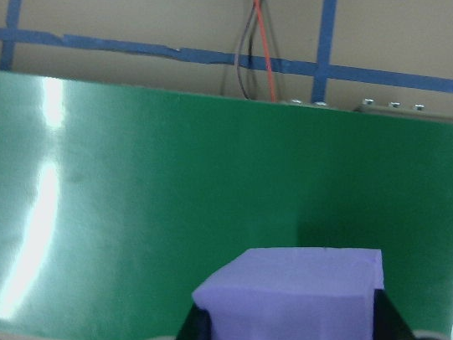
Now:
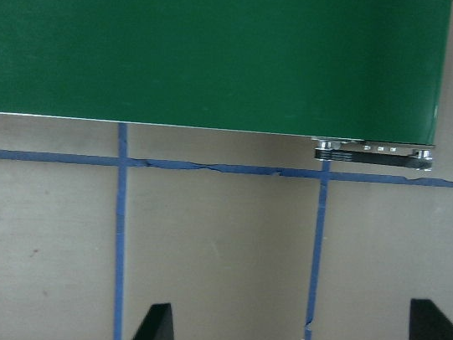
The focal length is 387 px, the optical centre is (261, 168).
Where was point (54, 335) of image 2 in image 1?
out of view
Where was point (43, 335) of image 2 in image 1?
out of view
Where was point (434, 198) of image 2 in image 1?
out of view
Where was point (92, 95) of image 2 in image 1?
out of view
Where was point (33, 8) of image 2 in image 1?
out of view
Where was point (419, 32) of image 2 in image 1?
[429, 185]
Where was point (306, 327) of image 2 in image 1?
out of view
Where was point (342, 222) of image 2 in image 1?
out of view
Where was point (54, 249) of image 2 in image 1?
out of view
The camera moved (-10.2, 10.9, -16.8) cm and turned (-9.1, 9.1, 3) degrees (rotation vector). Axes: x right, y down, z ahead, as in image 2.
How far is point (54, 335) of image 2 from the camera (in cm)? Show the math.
In image 1: out of view, so can't triangulate
Depth ≈ 47.4 cm
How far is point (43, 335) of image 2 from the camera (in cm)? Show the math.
In image 1: out of view, so can't triangulate
Depth ≈ 47.3 cm
